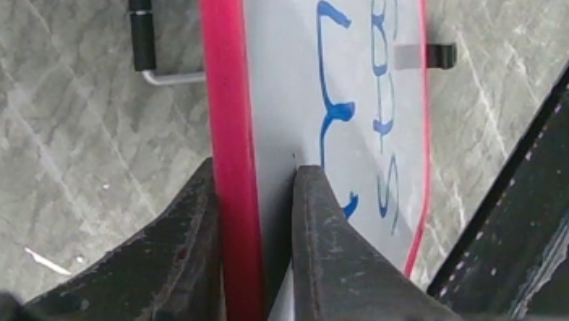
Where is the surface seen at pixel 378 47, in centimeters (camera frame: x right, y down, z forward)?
(3.2, -3.8, 23.4)

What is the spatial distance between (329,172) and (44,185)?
19.1 centimetres

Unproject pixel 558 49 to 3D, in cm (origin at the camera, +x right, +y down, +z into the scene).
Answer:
(18.0, -7.3, 45.0)

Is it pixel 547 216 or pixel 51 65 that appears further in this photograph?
pixel 547 216

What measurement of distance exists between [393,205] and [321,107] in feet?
0.35

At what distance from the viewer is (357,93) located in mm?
203

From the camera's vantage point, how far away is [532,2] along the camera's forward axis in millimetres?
432

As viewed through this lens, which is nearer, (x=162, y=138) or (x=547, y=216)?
(x=162, y=138)

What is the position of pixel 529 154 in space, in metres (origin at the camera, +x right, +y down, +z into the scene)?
(0.159, -0.004, 0.452)

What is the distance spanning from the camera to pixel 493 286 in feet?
1.52

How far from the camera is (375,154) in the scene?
229 millimetres

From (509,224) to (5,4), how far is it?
0.33m

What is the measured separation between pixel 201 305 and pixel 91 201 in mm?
255

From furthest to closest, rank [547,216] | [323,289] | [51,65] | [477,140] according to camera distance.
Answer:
[547,216]
[477,140]
[51,65]
[323,289]

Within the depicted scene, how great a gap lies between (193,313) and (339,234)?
28 mm

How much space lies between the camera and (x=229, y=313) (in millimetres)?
118

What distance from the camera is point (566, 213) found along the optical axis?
478mm

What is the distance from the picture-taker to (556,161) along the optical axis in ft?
1.52

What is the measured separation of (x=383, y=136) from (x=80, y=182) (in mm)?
155

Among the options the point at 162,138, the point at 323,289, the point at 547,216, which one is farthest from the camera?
the point at 547,216

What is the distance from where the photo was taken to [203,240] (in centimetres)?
10.1

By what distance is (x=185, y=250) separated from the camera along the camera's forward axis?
0.317 feet
